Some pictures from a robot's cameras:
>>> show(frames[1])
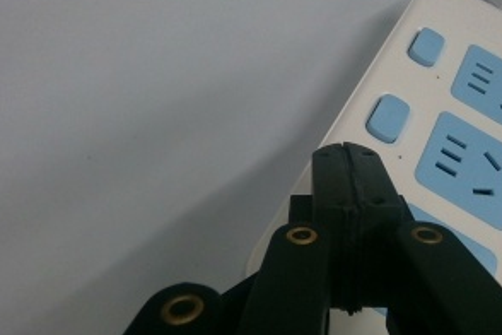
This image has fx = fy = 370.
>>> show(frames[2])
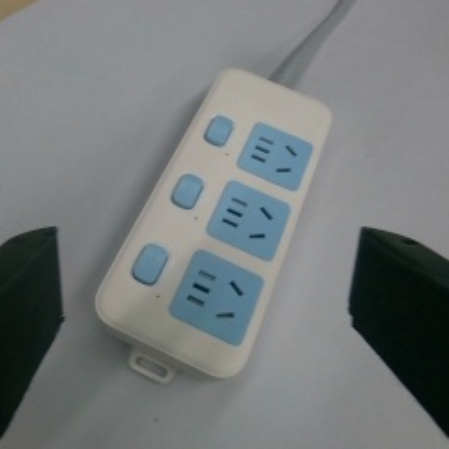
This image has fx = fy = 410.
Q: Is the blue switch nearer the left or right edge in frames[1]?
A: right
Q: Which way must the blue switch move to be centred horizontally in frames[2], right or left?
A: right
